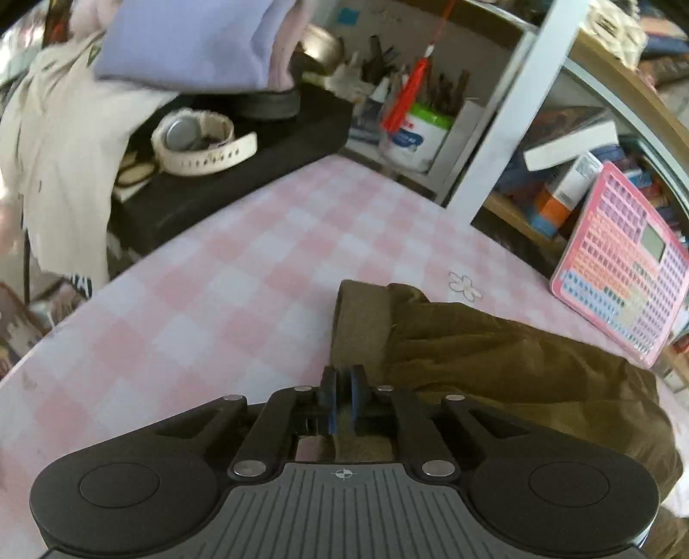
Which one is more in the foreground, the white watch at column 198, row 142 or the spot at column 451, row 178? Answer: white watch at column 198, row 142
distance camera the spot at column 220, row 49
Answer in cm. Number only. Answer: 20.1
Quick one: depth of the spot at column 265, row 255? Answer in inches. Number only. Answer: 9.0
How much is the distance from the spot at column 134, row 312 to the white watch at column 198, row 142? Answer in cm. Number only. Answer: 18.2
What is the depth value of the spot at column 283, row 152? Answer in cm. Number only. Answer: 29.4
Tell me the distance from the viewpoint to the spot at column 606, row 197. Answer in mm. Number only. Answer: 322
